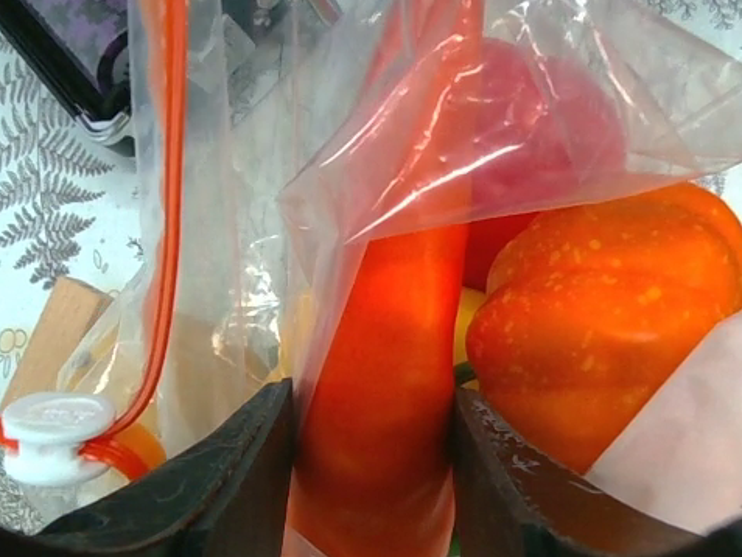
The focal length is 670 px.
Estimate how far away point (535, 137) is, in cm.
13.4
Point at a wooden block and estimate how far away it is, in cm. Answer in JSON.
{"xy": [78, 302], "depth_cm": 28.4}
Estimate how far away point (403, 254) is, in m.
0.132
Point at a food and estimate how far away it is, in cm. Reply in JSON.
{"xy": [623, 273], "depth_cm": 12.7}
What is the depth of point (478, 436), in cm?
11.0
